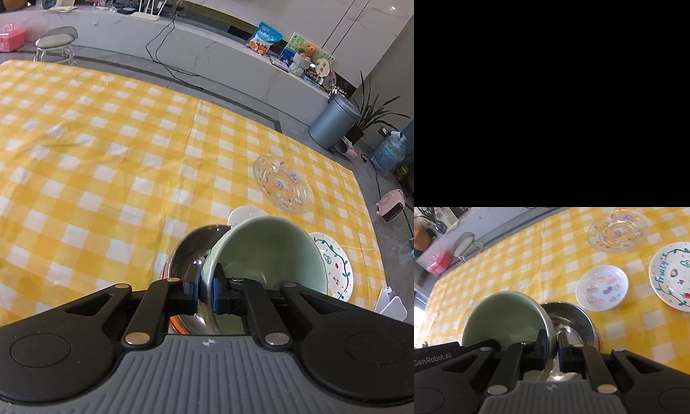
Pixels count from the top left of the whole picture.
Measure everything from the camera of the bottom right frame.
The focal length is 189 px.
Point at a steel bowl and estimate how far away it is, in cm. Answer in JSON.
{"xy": [570, 320], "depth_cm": 22.4}
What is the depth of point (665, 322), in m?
0.246
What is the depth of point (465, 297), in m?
0.566
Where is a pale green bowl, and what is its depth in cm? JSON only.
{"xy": [506, 320], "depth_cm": 16.8}
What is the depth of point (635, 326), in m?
0.269
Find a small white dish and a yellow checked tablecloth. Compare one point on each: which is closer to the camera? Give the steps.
Small white dish: at (602, 288), depth ~ 33.5 cm
Yellow checked tablecloth: at (680, 348), depth ~ 21.3 cm
Compare the depths: 21.3 < 33.5
Answer: yellow checked tablecloth
